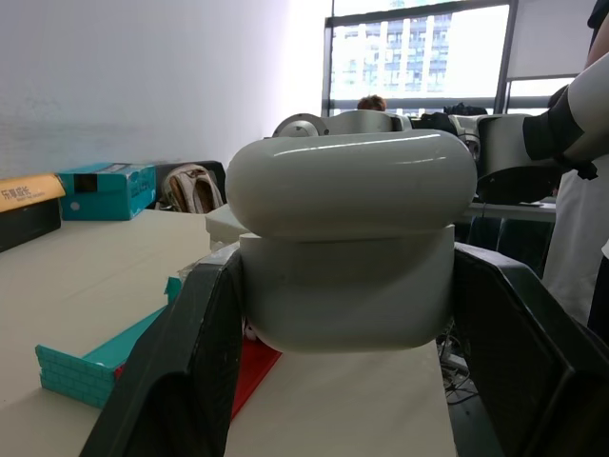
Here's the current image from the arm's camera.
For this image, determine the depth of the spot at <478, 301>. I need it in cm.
Approx. 7.7 cm.
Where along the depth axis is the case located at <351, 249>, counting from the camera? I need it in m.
Approx. 0.085 m.
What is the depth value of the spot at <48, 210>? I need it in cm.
Approx. 68.8 cm.
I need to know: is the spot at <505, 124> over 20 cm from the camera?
Yes.
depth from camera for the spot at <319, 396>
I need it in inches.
Approx. 11.0 in.
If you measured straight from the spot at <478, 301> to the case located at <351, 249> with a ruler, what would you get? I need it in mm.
Approx. 29 mm.
